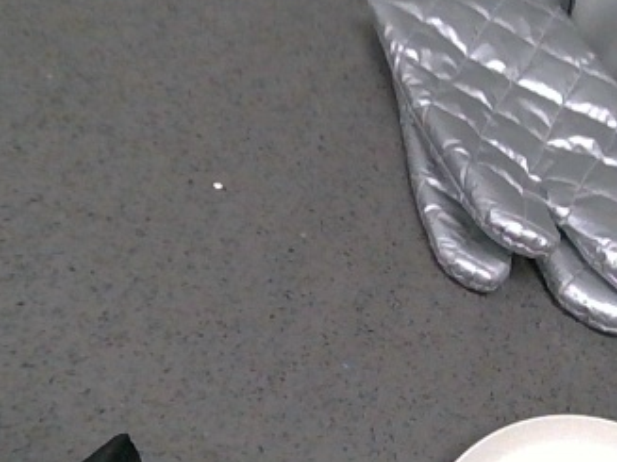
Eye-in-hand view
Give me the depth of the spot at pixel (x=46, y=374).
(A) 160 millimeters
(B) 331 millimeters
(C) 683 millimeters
(B)
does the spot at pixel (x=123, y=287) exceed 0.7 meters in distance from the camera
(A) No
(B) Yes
(A)
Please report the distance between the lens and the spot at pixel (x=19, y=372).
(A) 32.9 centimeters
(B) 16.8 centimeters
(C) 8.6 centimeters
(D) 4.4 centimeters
(A)
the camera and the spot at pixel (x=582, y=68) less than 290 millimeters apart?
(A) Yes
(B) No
(B)
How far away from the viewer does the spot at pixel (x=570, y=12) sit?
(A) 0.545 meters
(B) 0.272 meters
(A)
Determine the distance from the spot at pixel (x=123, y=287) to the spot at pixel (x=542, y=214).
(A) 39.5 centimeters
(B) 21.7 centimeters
(B)
